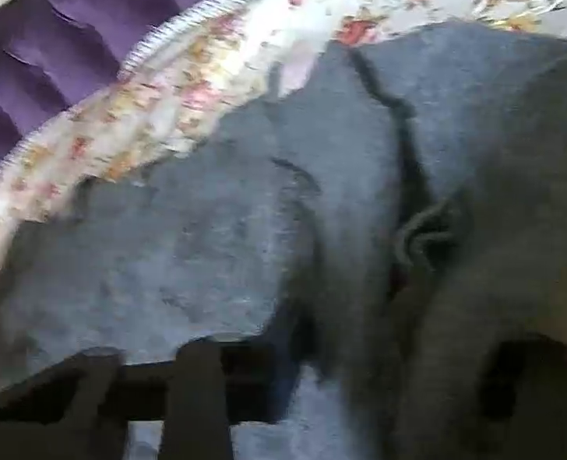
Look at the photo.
A straight line from the surface at column 80, row 82 to the surface at column 385, row 256 would be 47.9 centimetres long.
The camera is separated from the surface at column 283, row 90 by 25.0 centimetres.
Of the surface at column 80, row 82 and the surface at column 385, row 256, the shallower in depth is the surface at column 385, row 256.
From the viewpoint of this photo, the surface at column 160, row 153 is 31.5 centimetres away.
